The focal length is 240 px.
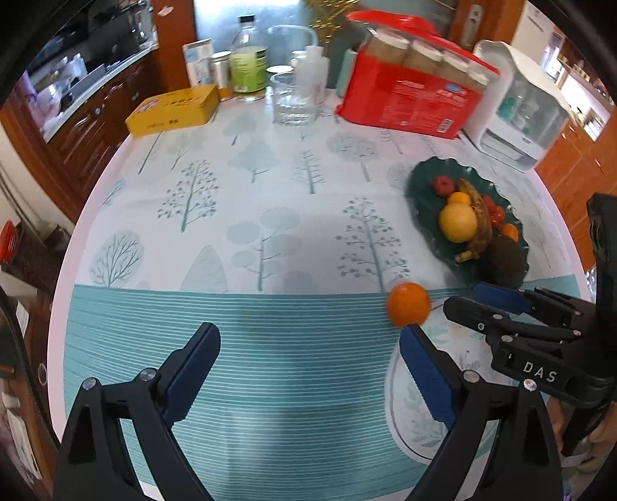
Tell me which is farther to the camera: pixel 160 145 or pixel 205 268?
pixel 160 145

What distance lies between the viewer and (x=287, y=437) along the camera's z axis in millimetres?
173

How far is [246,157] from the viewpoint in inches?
12.57

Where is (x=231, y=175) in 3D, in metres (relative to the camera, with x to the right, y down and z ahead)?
(-0.105, -0.118, 0.301)

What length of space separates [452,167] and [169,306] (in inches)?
18.14

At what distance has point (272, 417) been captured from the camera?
7.09 inches

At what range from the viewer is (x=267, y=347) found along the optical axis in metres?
0.210

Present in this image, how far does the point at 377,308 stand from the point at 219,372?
17.0 cm

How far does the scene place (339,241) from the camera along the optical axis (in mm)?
268

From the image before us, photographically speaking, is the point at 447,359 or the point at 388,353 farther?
the point at 388,353

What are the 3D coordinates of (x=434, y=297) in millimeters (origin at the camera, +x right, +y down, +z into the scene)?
(149, 42, 246)

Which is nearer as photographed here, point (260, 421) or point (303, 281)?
point (260, 421)

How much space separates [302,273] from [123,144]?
0.468 meters

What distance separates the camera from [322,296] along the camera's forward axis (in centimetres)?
23.7

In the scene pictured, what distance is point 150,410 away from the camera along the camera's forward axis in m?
0.051

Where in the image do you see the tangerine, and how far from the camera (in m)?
(409, 305), 0.202 m

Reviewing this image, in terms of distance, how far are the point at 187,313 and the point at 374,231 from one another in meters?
0.231

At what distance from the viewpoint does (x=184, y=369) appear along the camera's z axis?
2.97 inches
